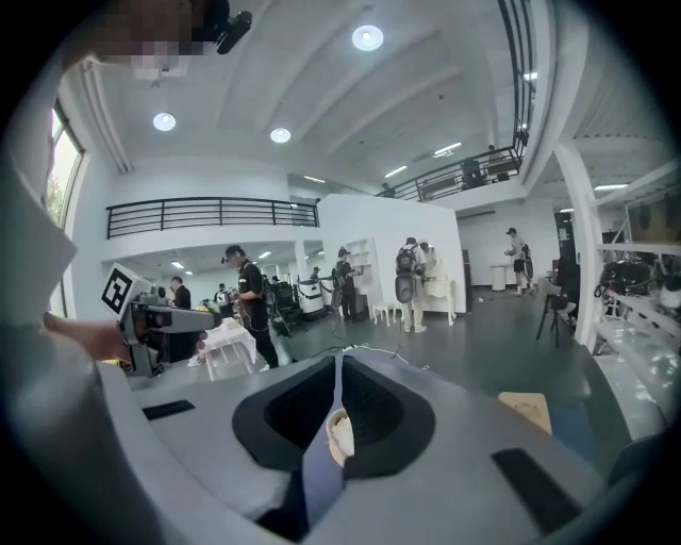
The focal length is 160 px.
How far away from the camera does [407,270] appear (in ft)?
7.898

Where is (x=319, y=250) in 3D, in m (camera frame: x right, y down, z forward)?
(-0.945, -1.159, 7.258)

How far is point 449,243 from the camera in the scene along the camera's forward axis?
105.80 inches

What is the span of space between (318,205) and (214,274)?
19.020 feet

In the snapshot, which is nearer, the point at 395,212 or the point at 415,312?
the point at 415,312

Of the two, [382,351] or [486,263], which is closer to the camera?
[382,351]

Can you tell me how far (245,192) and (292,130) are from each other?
2.729 metres

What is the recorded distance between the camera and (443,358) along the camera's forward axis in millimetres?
1684

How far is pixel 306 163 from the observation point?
516.9 centimetres

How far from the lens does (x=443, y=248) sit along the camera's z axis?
278.5 centimetres

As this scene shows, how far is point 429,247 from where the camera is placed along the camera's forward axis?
9.630 feet

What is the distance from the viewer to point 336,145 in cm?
513.0

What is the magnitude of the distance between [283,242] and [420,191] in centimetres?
445.2

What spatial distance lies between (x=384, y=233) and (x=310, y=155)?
449.3cm

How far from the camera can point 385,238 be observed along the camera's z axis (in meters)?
3.574

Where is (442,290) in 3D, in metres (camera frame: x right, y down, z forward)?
(1.784, 0.248, 2.533)

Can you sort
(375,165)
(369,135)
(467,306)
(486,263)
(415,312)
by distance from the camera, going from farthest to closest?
(375,165)
(369,135)
(486,263)
(467,306)
(415,312)
